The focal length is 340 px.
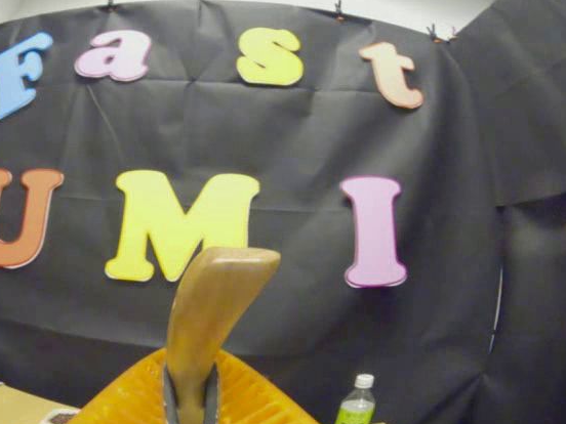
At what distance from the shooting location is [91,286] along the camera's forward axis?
0.637 m

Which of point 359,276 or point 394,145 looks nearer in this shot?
point 359,276

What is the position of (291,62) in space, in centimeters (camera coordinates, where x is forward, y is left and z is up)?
(86.7, -5.3, 47.8)

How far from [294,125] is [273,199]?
0.230 metres

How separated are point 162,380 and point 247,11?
1106mm

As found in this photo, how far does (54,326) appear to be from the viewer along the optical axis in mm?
587

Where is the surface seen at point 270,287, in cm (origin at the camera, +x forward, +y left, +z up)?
(72.0, 2.3, -18.8)

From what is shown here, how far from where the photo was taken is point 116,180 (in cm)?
70.8

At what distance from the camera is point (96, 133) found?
719 millimetres

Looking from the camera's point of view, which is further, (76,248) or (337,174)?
(337,174)

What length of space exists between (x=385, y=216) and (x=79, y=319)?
0.766m

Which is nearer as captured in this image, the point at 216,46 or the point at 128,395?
the point at 128,395

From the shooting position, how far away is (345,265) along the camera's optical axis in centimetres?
74.8

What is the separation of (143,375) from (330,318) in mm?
676

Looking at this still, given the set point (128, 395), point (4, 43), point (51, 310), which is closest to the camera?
point (128, 395)

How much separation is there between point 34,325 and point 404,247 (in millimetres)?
923

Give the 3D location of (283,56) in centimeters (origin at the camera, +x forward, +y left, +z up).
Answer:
(86.5, -3.2, 50.1)

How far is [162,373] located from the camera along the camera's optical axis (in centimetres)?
10.2

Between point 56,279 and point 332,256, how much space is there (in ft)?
2.110

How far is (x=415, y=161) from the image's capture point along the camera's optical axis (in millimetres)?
836

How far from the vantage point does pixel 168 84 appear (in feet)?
2.571

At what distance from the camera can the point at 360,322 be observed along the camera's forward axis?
74.0cm

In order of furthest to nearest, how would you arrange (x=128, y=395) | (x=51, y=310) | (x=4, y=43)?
(x=4, y=43)
(x=51, y=310)
(x=128, y=395)
